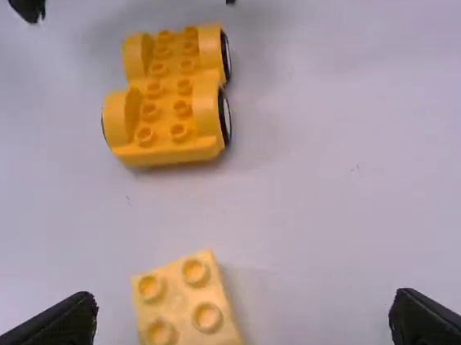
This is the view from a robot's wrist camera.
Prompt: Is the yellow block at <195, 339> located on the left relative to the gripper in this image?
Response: Yes.

